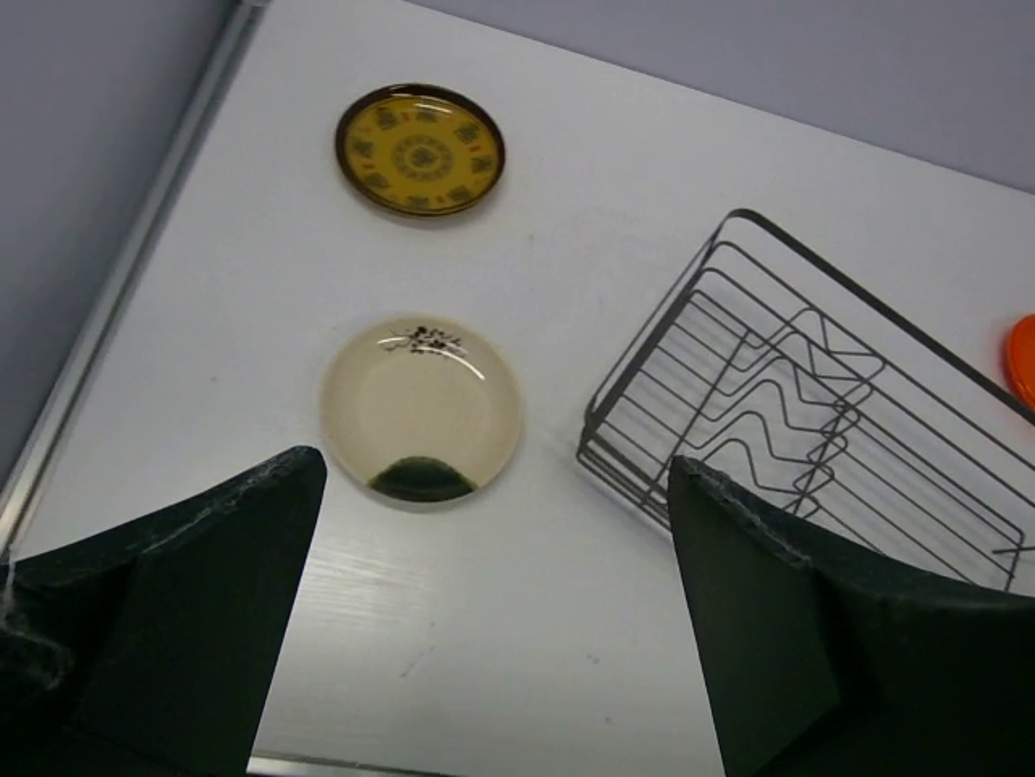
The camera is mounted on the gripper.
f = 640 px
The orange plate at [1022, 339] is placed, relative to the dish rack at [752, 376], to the right in this shot.
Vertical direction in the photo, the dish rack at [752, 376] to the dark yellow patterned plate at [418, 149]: up.
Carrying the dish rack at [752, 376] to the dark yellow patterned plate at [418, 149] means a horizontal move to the left in the frame.
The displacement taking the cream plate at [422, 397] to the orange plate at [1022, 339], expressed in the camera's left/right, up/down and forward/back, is 0.609 m right, 0.061 m up and 0.168 m forward.
